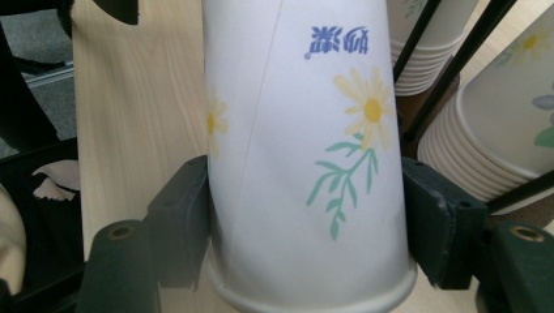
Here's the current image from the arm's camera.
How far into the scene is pixel (46,20), counting from the camera? Answer in a sentence. -> The distance from the camera to pixel (46,20) is 1.17 meters.
How far away from the viewer does pixel (211,90) sit? Answer in a sentence. -> The range from the camera to pixel (211,90) is 0.07 meters.
Please tell me the depth of pixel (523,163) as seen from the camera. Answer in a sentence. -> Measured from the camera, pixel (523,163) is 0.13 meters away.
Guess how far pixel (243,211) is from the lens. Answer in a sentence. -> Pixel (243,211) sits 0.06 meters from the camera.
camera distance: pixel (497,42) less than pixel (507,136)? Answer yes or no. -> No
Depth of pixel (73,157) from the viewer? Answer in a sentence. -> Pixel (73,157) sits 0.34 meters from the camera.
